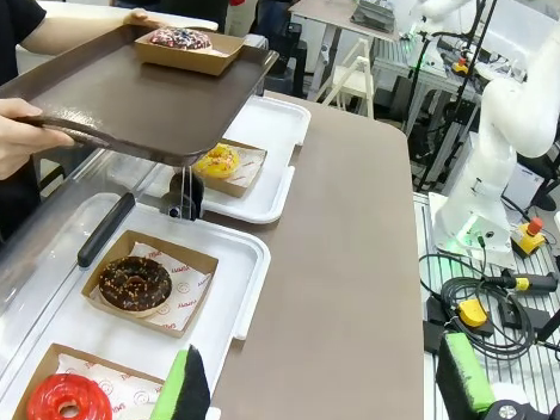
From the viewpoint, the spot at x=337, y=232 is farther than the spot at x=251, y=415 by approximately 28.1 cm.
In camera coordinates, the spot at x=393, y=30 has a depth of 223.3 cm.
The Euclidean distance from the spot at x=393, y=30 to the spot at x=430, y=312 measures 189.9 cm.
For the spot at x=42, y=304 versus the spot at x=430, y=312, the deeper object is the spot at x=430, y=312.
